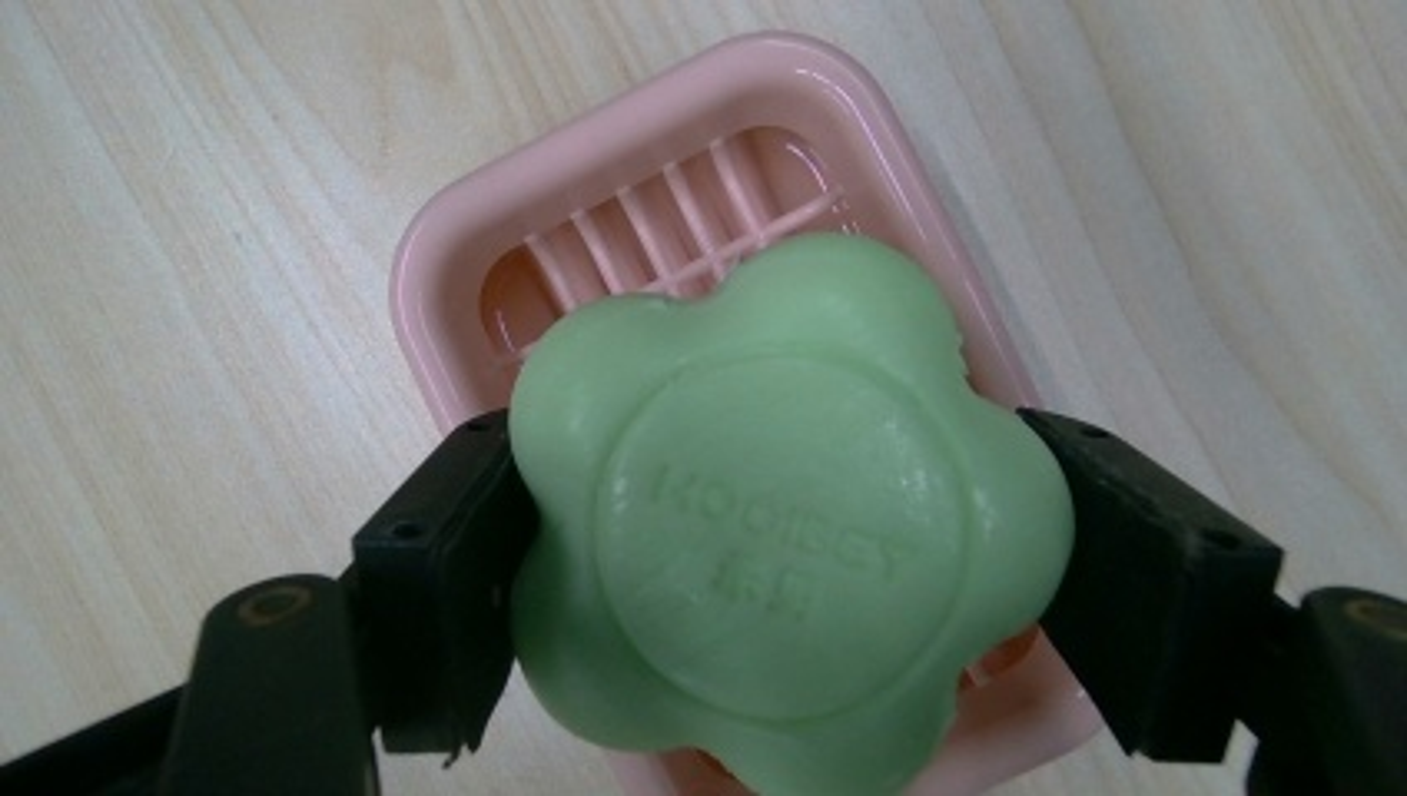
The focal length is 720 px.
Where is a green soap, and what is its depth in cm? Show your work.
Location: (808, 522)
Endpoints: (547, 520), (1071, 511)
Span in pixels = √((1071 − 547)² + (520 − 511)²) = 524 px
Actual span ≈ 5.5 cm
Distance = focal length × actual span ÷ span in pixels = 720 × 5.5 ÷ 524 = 7.6 cm
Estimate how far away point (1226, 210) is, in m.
0.138
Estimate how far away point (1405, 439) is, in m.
0.139
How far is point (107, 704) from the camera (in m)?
0.151
